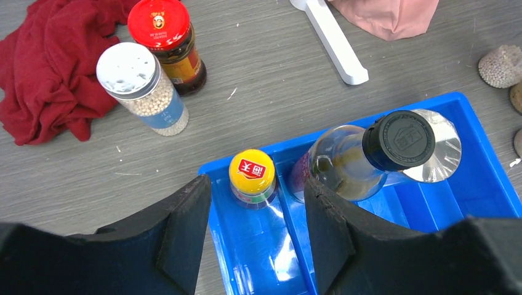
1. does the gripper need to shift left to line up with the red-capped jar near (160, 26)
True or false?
True
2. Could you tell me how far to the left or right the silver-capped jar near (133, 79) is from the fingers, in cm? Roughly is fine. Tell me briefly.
12 centimeters left, more or less.
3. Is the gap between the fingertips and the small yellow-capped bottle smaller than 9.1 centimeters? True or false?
True
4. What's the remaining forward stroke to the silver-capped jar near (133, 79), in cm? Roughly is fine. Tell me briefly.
Close to 13 centimeters.
